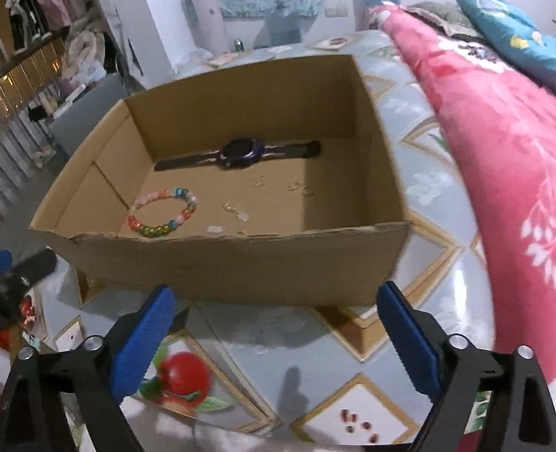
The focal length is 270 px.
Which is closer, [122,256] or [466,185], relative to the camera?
[122,256]

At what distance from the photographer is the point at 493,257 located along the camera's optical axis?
0.630ft

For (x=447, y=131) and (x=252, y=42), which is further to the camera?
(x=252, y=42)

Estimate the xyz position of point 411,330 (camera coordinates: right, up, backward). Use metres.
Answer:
(0.045, -0.035, -0.077)

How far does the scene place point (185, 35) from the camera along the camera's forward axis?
1.67 m

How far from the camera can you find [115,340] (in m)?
0.07

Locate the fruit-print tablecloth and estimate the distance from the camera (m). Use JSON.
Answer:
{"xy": [252, 347], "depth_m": 0.198}

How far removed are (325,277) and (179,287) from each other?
0.12m

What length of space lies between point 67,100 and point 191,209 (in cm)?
166.5

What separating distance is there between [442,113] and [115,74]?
1771 millimetres

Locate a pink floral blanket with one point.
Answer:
[531,172]

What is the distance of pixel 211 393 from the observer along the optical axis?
0.18m

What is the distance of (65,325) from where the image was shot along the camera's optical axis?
232mm

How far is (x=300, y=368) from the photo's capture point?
18.2 cm

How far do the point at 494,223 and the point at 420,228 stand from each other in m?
0.09

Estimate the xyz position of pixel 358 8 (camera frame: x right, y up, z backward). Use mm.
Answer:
(644, 1703, -1525)

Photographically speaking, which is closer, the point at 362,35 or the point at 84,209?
the point at 84,209

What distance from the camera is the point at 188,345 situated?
0.673 ft

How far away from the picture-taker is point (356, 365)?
0.573 feet
